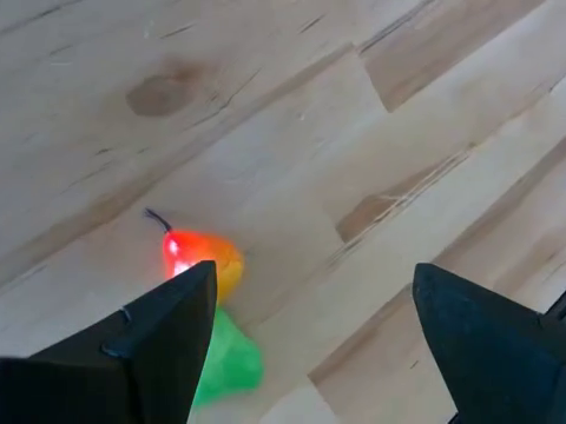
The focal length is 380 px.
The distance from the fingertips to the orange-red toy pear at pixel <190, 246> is 6.6 cm.
